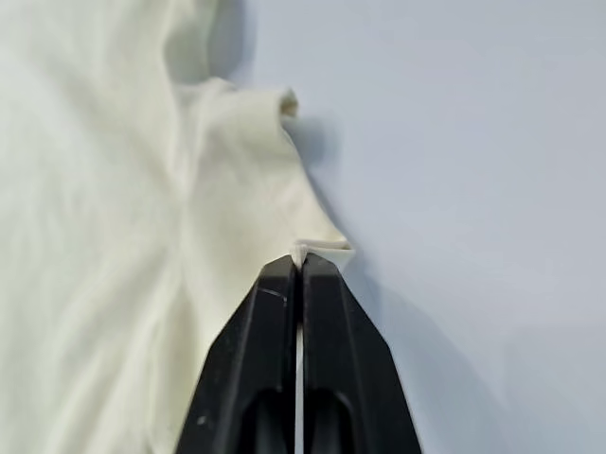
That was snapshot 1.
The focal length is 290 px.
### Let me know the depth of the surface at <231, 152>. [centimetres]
11.1cm.

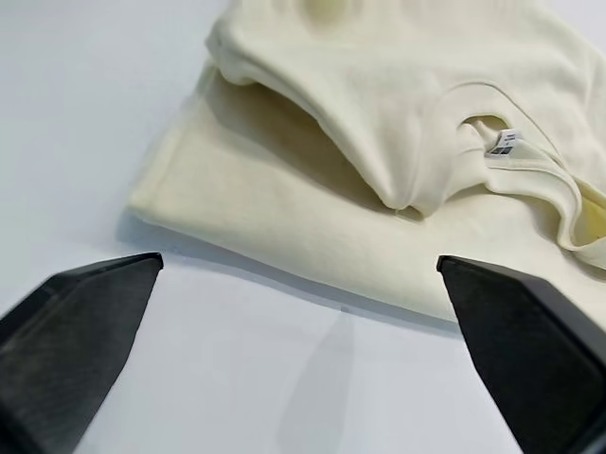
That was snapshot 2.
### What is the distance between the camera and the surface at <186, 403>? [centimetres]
10.2cm.

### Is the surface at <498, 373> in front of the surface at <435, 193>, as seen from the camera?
Yes.

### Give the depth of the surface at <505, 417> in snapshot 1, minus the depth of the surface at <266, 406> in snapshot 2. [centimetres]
-2.1cm.

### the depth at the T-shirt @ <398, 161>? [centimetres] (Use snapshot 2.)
11.8cm.

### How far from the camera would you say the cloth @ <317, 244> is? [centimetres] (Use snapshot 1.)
10.6cm.

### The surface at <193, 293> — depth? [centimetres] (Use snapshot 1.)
11.3cm.

